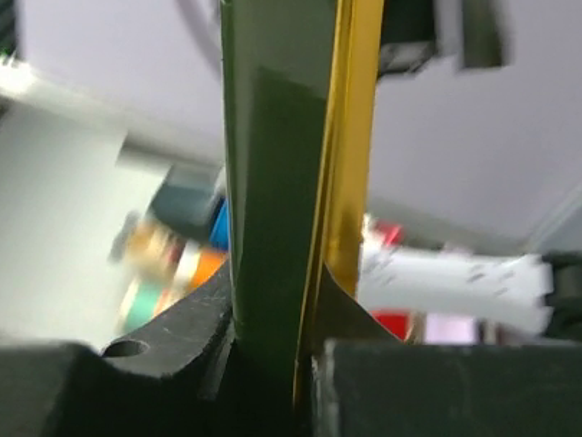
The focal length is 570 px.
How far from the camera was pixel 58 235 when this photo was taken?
270.5 centimetres

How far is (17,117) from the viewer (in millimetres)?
2913

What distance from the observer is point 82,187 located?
2.824 m

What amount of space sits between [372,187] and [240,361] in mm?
868

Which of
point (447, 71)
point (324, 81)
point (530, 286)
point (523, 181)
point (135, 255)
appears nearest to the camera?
point (324, 81)

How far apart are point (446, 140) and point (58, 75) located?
61.0 cm

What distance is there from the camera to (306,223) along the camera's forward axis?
0.245 ft

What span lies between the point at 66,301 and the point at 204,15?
2153 millimetres

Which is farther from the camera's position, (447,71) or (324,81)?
(447,71)

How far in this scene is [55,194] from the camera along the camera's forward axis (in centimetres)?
278.4

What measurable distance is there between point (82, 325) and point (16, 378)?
2720mm

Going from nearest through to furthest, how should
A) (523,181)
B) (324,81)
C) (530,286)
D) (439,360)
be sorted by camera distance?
(439,360) < (324,81) < (530,286) < (523,181)

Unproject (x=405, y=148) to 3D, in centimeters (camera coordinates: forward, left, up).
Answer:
(84.8, -17.4, 10.6)

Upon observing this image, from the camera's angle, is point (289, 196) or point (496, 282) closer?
point (289, 196)

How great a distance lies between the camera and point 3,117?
2.911 meters

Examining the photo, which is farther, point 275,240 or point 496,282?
point 496,282

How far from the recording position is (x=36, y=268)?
2624 millimetres

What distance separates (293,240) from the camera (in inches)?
2.99

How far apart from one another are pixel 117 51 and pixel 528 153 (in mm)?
619

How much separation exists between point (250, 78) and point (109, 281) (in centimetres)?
273.7

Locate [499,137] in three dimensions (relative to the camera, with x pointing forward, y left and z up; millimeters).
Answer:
(795, -298, 116)

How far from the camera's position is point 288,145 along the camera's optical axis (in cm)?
7.1

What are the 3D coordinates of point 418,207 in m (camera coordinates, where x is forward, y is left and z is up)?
(0.939, -0.213, 0.019)
